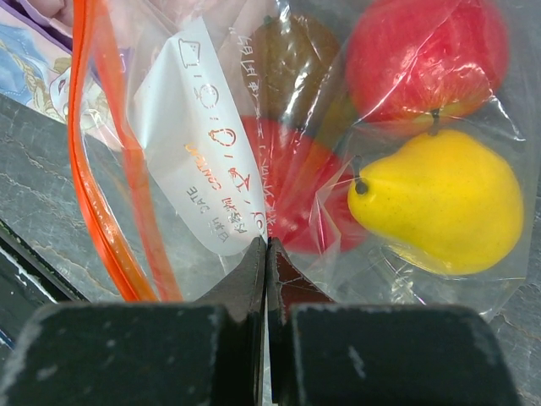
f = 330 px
* **remaining stroke from the jaw tips to the red apple located at (297,165):** 6.0 cm.
* **the yellow pear along-axis offset from fingertips:** 1.2 cm.
* **the red apple located at (297,165) left/right of gripper:** Right.
* **finger-to-white label gap:** 5.9 cm.
